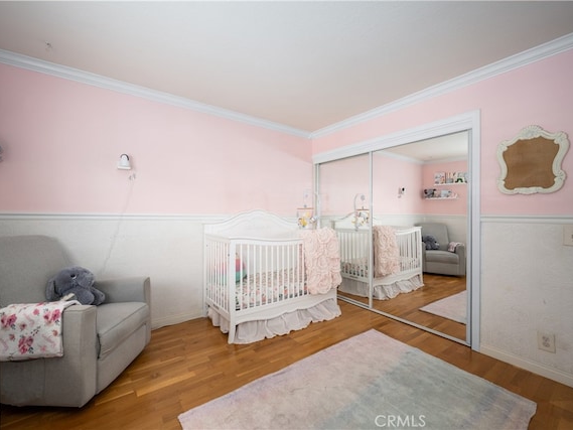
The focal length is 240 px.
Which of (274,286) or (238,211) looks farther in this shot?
(238,211)

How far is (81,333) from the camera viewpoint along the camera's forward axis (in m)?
1.35

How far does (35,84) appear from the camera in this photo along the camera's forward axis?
77.8 inches

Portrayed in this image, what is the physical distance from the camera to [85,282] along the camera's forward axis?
176cm

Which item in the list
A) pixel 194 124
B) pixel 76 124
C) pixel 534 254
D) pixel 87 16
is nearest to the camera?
pixel 87 16

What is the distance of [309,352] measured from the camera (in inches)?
78.8

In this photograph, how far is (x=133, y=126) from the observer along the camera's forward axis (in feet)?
7.73

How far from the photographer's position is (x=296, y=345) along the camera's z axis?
211 cm

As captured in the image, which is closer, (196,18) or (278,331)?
(196,18)

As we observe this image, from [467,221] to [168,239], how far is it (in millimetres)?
2874

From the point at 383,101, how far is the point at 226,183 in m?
1.99

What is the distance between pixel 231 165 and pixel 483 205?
255cm

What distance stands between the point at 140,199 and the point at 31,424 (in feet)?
5.50

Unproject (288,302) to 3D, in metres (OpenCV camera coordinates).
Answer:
(0.02, 0.88, 2.42)

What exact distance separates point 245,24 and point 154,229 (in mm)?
1961

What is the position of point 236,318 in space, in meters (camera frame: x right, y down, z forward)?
(-0.45, 0.91, 2.13)

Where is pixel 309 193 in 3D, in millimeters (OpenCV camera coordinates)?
(353, -326, 3685)

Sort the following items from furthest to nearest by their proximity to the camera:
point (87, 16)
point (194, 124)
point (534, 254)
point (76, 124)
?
point (194, 124), point (76, 124), point (534, 254), point (87, 16)

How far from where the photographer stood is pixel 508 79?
1900 millimetres

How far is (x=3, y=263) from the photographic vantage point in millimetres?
1591

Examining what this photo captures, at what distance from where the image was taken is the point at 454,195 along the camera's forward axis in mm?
2284

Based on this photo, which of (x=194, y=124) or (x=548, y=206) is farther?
(x=194, y=124)

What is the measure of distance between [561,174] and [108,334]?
317cm
